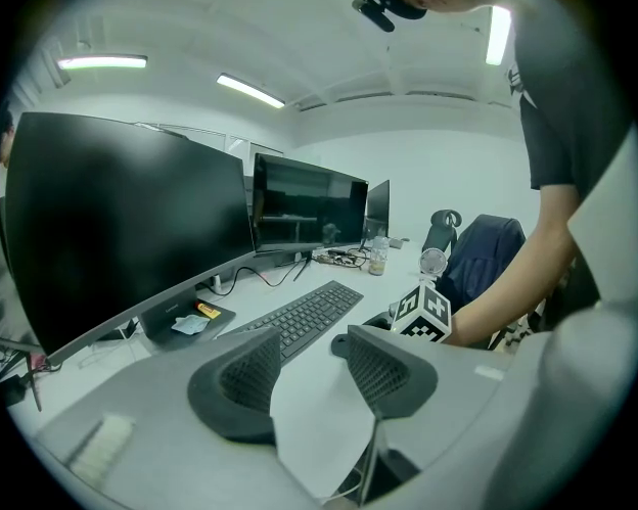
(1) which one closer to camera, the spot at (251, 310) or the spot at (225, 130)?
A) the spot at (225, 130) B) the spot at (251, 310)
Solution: B)
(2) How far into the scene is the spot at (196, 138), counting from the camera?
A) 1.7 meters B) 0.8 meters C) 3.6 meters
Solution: A)
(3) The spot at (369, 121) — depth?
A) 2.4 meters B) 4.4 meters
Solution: A)
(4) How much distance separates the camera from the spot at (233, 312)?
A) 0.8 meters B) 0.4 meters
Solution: B)
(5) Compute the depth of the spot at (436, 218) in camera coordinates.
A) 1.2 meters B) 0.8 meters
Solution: A)
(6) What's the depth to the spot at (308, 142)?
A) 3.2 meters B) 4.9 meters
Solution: A)
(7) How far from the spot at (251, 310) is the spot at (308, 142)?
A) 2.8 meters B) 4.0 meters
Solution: B)
